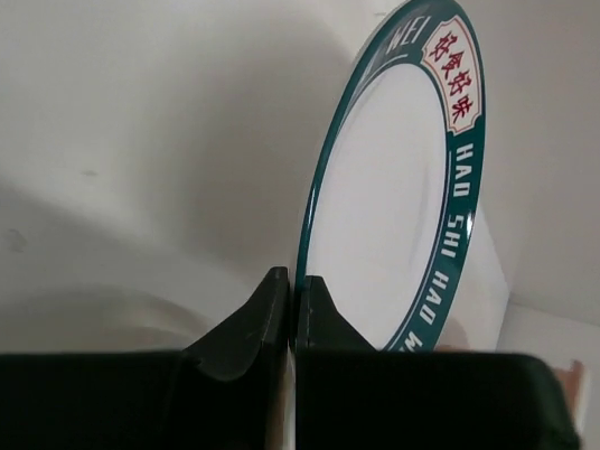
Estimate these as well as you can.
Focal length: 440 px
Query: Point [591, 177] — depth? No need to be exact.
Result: About 46 centimetres
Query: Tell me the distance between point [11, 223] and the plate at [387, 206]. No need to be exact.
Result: About 16 centimetres
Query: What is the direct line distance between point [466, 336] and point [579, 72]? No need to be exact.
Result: About 45 centimetres
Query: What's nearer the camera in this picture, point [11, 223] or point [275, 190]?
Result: Point [11, 223]
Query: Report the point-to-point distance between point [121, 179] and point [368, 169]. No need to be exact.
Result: About 11 centimetres
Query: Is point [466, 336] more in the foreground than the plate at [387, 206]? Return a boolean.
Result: False
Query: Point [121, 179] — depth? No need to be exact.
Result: About 17 centimetres
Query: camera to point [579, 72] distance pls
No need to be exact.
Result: About 34 centimetres
